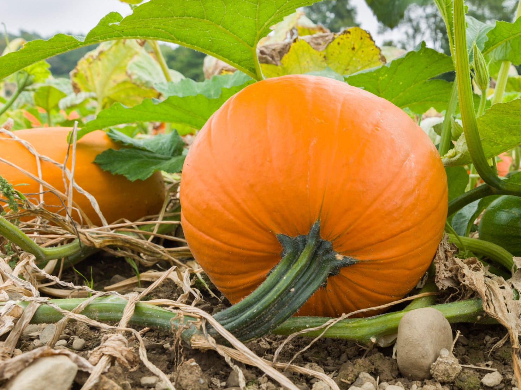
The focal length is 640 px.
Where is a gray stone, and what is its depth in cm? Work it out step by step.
Position in the image: (421, 341)
Opposite edges: (409, 377), (433, 309)
Span in the image = √((433 − 409)² + (377 − 309)²) = 72 px
Physical span ≈ 6.6 cm
Depth = focal length × physical span / span in the image = 640 × 6.6 / 72 = 58.7 cm
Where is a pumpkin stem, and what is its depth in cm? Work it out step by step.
Position in the image: (285, 285)
Opposite edges: (213, 335), (330, 243)
Span in the image = √((330 − 213)² + (335 − 243)²) = 149 px
Physical span ≈ 13.4 cm
Depth = focal length × physical span / span in the image = 640 × 13.4 / 149 = 57.6 cm
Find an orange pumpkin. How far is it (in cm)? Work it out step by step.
Position in the image: (312, 182)
Opposite edges: (184, 168), (444, 213)
Span in the image = √((444 − 184)² + (213 − 168)²) = 264 px
Physical span ≈ 25.9 cm
Depth = focal length × physical span / span in the image = 640 × 25.9 / 264 = 62.8 cm
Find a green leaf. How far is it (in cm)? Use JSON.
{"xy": [197, 16], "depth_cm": 69.6}
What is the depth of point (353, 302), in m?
0.654
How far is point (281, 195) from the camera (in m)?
0.596
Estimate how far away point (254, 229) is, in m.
0.615
